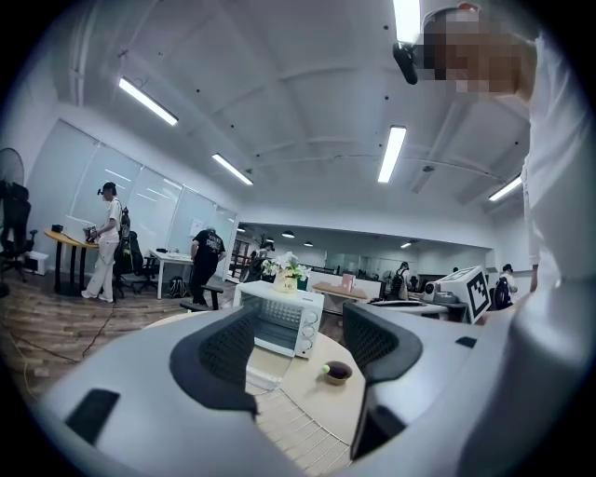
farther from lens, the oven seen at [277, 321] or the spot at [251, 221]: the spot at [251, 221]
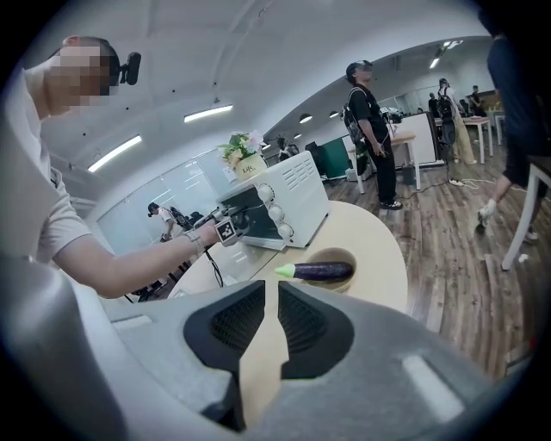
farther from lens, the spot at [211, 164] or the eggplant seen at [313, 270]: the spot at [211, 164]
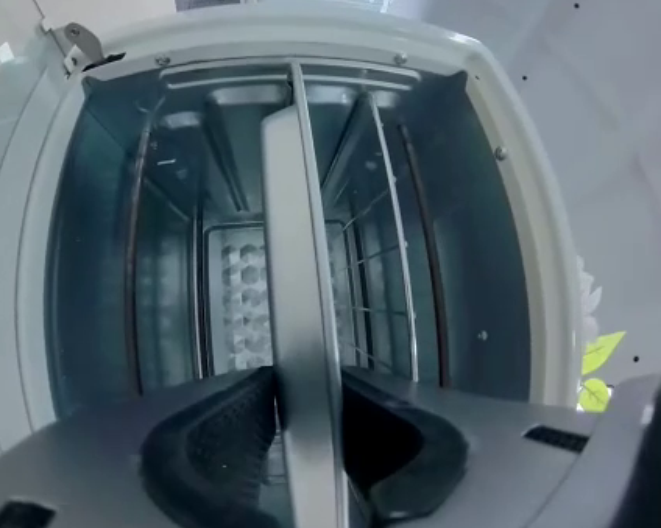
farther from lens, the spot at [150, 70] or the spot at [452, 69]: the spot at [452, 69]
